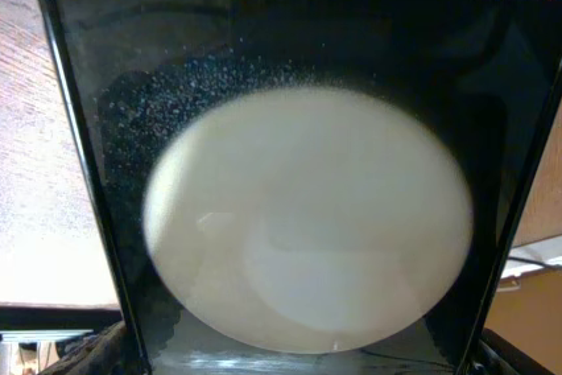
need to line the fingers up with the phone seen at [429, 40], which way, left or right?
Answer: Right.
